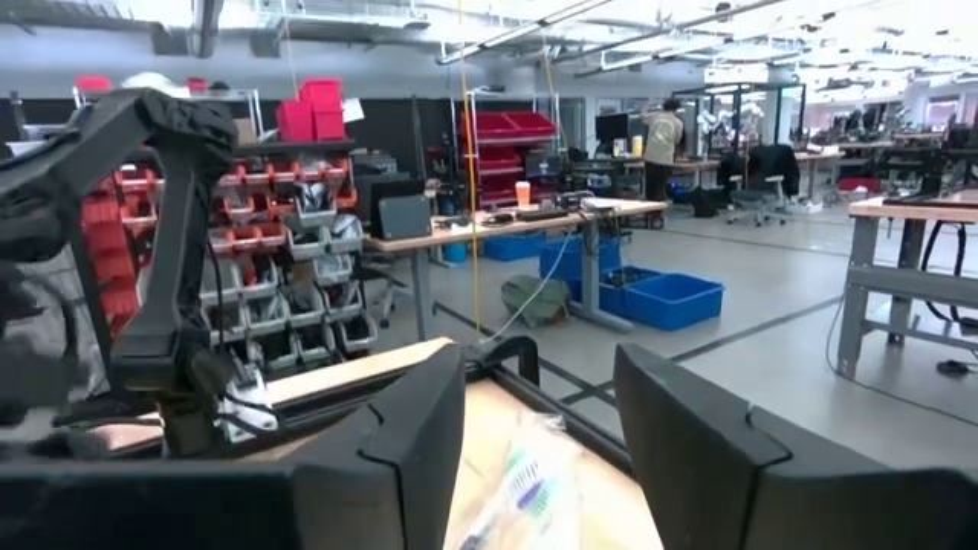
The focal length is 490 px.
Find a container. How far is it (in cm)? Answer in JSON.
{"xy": [691, 300], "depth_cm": 295.1}
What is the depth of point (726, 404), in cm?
7.4
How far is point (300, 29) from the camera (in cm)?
467.6
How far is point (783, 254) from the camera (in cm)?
449.2
